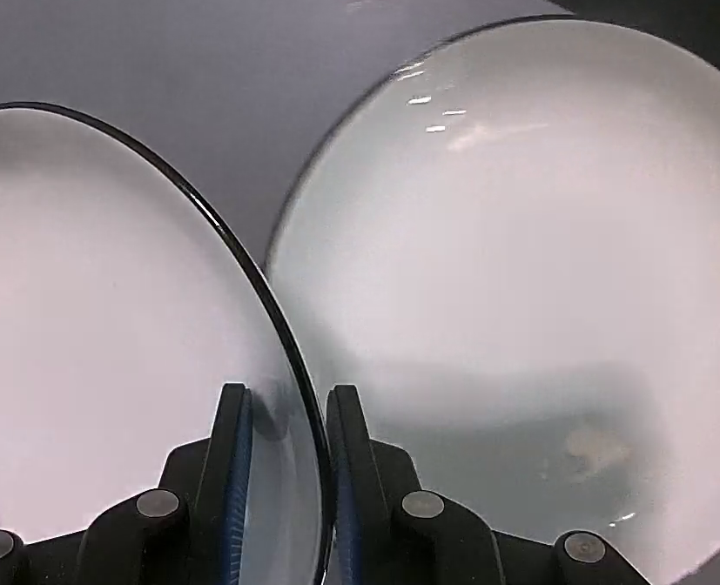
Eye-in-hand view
Can you tell how far the point at (191, 85) is from the camera?
17.0 centimeters.
Which object has the greater depth, the point at (238, 163) or the point at (393, 493)?
The point at (238, 163).
the point at (512, 364) or the point at (311, 501) nearer to camera
The point at (311, 501).
Along the viewing direction, how far away is the point at (454, 367)?
15.9 centimeters.
Tell me how far into the scene the point at (422, 181) sits, measured from the camera.
14.5 centimeters.
What's the distance between the point at (393, 493) and the point at (311, 501)?
2.6 centimeters.
